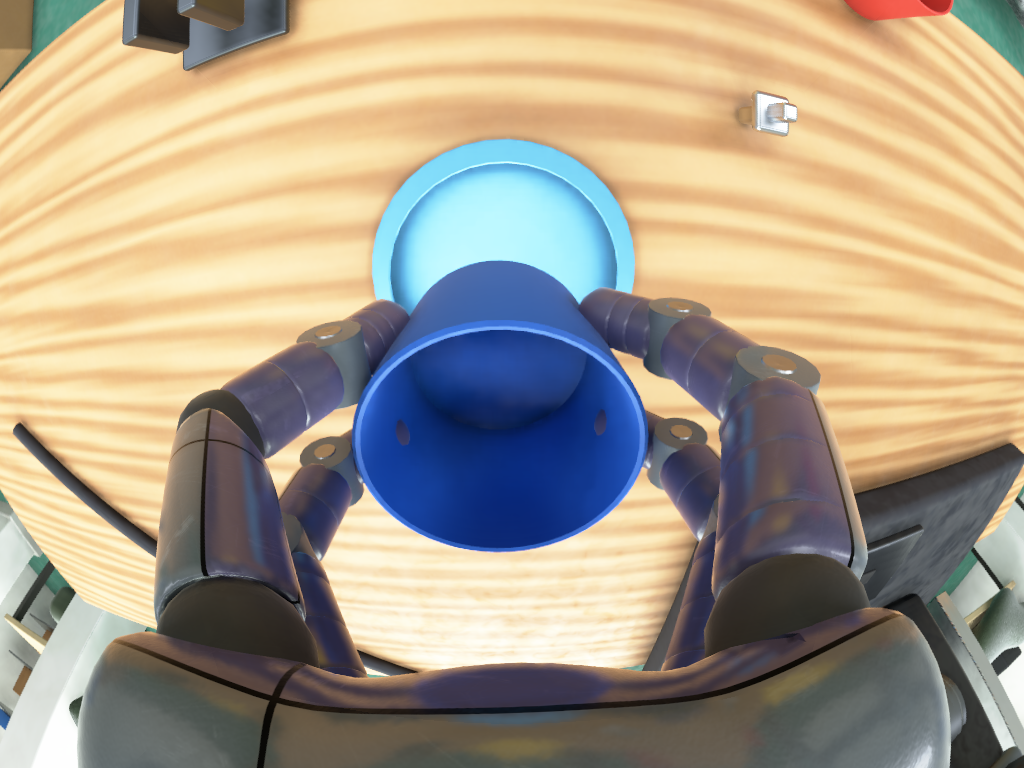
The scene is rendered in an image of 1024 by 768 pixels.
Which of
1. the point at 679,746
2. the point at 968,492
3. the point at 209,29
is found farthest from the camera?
the point at 968,492

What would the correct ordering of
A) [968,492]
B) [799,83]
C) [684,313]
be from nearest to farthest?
[684,313] < [799,83] < [968,492]

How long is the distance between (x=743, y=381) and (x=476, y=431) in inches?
5.24

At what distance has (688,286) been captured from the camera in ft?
0.96

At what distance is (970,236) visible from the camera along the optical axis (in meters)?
0.26

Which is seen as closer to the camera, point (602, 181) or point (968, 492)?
point (602, 181)

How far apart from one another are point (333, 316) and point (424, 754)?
1.023 ft

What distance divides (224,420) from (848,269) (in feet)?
1.38

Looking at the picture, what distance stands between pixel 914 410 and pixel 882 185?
289 millimetres

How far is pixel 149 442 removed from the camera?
0.35m

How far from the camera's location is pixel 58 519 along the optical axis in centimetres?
43.3

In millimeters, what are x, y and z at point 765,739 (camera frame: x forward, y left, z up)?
(21, -20, -28)

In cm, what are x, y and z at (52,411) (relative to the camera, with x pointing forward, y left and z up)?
(32.8, 58.9, -3.5)

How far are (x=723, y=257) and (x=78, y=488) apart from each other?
31.42 inches

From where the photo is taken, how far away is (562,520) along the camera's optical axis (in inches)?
5.86

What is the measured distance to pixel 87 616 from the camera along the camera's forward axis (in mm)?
1302

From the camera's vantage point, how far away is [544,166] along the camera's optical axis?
237 millimetres

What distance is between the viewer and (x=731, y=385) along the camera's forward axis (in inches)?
3.52

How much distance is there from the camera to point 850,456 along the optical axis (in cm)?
38.8

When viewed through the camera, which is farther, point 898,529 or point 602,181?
point 898,529

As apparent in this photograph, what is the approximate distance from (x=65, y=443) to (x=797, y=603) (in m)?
0.70

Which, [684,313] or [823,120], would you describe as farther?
[823,120]

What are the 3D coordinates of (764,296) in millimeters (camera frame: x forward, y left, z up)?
(297, -200, 69)
